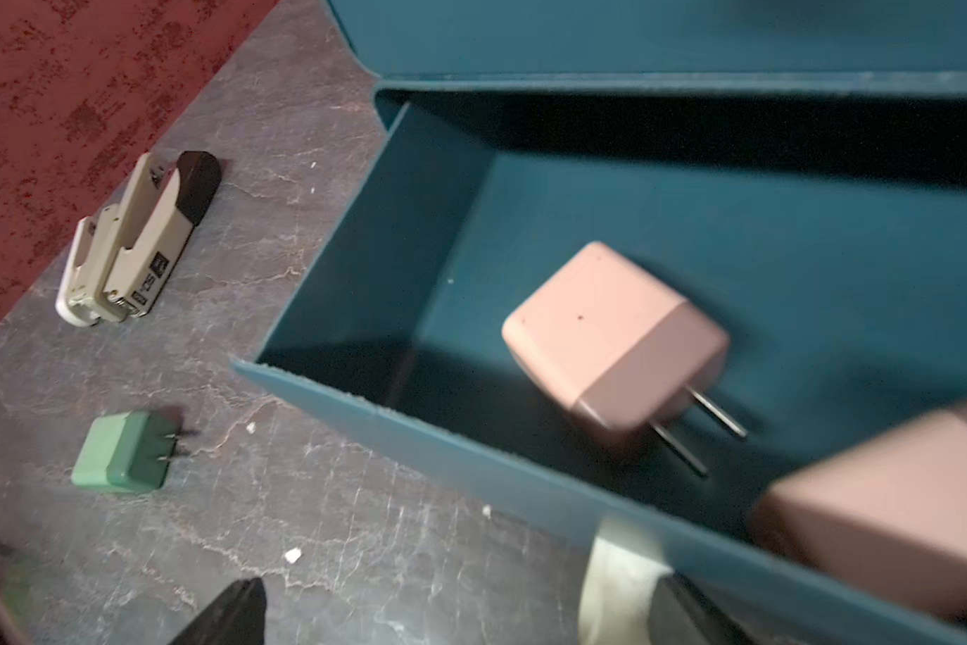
Operator: If the gripper's lateral error is its position minus the green plug at <127, 447>'s, with leftward positive in the camera view, is that error negative or positive?
Robot: negative
Operator: Swinging the camera left or right: which one points it more at the bottom drawer at <902, 245>?
Robot: right
Operator: To swap the places of the green plug at <127, 447> and the pinkish beige plug at <611, 341>, which way in the image must the pinkish beige plug at <611, 341> move, left or right?
Robot: left
Operator: If a depth map placed the pinkish beige plug at <611, 341> at the distance where the green plug at <127, 447> really is, would the mapped distance for the pinkish beige plug at <611, 341> be too high or too low?
Robot: too high
Operator: If you slide a sheet of paper up over the printed photo from its bottom edge, which of the pinkish beige plug at <611, 341> or the green plug at <127, 447> gets hidden first?
Robot: the green plug
Operator: A robot reported the green plug at <127, 447> as the less distant object compared with the pinkish beige plug at <611, 341>. Was that report accurate?
Robot: no
